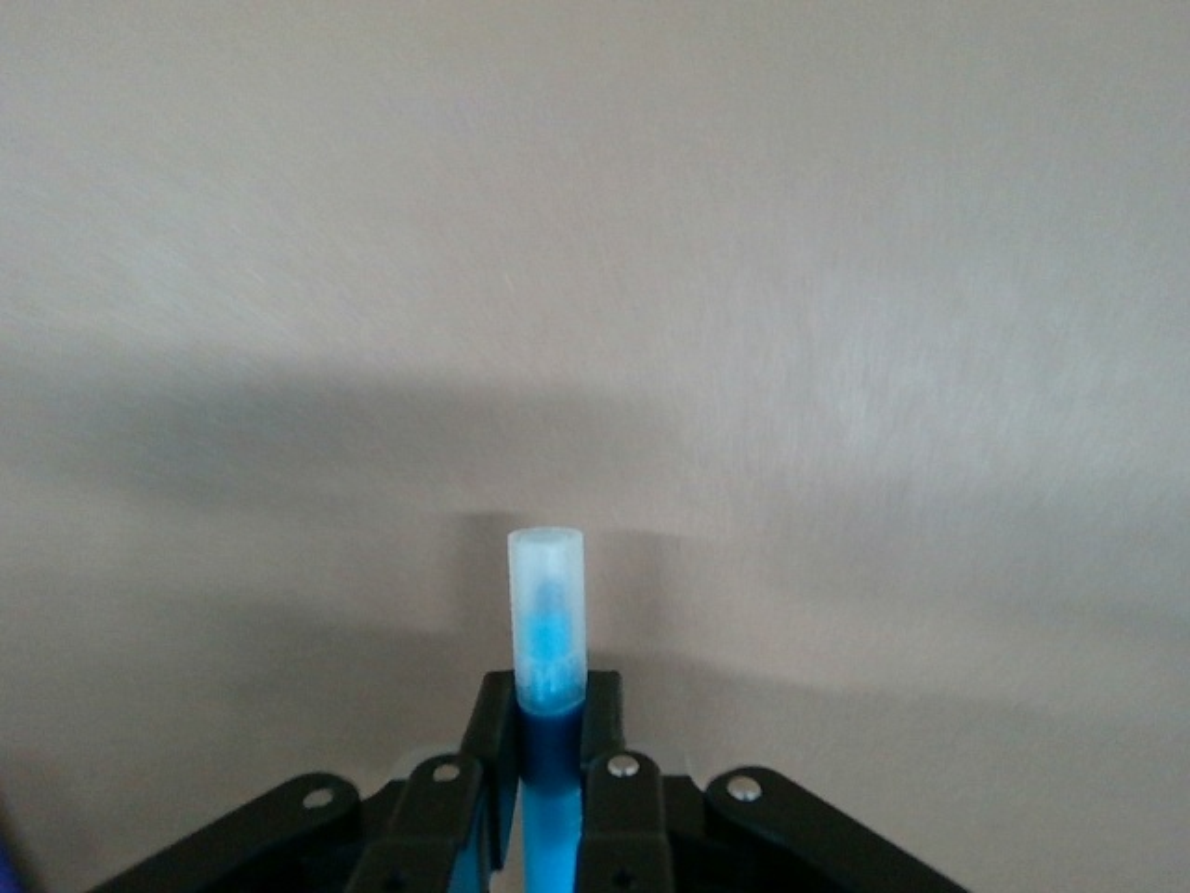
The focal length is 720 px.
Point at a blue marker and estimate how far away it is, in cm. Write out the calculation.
Position in the image: (543, 553)
Edges: (521, 711), (581, 709)
Size in pixels = √((581 - 521)² + (711 - 709)²) = 60 px
Actual size ≈ 1.2 cm
Depth = focal length · actual size / size in pixels = 720 · 1.2 / 60 = 14.4 cm
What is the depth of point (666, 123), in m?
0.176
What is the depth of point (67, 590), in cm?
18.5
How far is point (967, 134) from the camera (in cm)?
17.5
